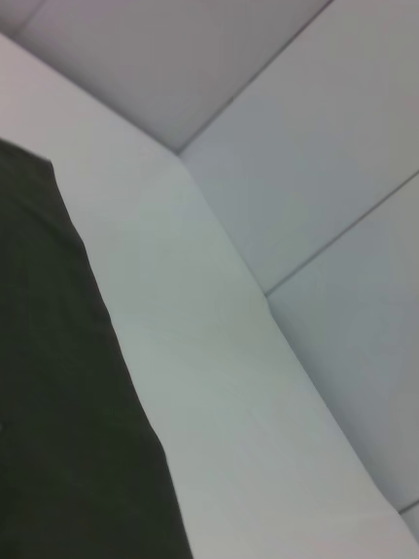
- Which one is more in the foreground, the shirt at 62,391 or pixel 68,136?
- the shirt at 62,391
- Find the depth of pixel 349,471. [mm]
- 793 mm
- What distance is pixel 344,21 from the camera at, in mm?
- 1069 mm
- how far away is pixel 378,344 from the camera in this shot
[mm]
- 877 mm
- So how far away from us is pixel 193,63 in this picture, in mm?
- 1105 mm
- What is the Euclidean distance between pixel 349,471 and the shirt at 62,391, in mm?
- 484 mm
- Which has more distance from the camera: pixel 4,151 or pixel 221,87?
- pixel 221,87
